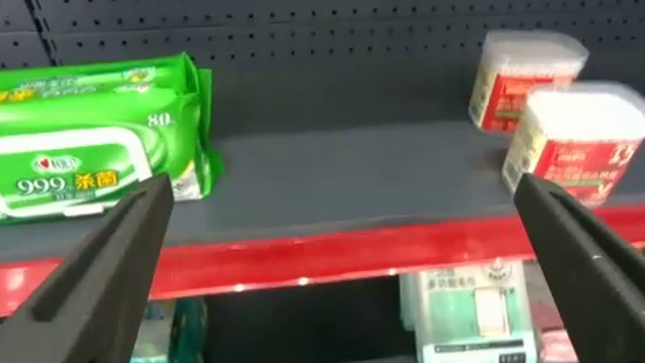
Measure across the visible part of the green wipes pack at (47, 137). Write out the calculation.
Physical size ≈ 10.7 cm
Edges: (42, 69), (54, 215)
Size in the image = √((54 - 42)² + (215 - 69)²) = 146 px
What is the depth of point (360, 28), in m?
0.552
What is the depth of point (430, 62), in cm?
56.8
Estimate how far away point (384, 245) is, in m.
0.351
